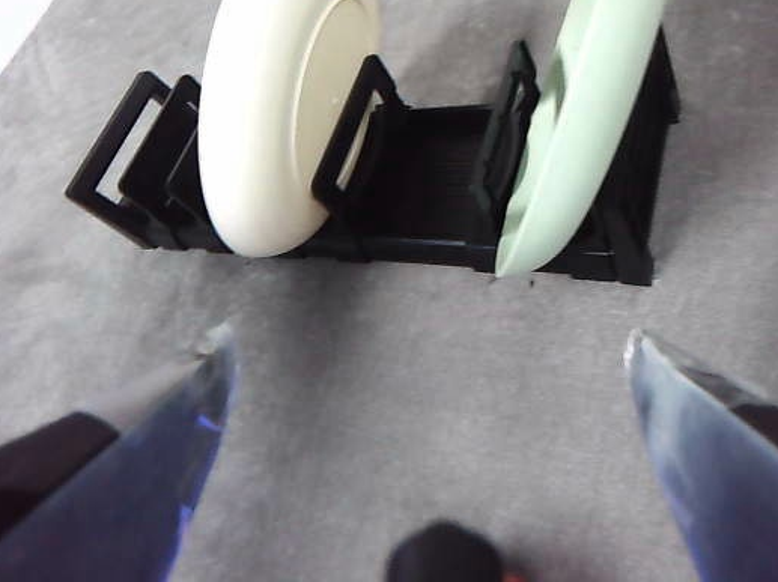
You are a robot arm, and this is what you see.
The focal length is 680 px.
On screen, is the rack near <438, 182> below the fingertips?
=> No.
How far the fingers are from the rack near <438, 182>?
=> 12.4 in, roughly.
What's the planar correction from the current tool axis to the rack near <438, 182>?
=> Move the gripper 0.1 in right and 2.6 in down.
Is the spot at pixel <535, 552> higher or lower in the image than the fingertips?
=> In the image, the spot at pixel <535, 552> appears lower than the fingertips.
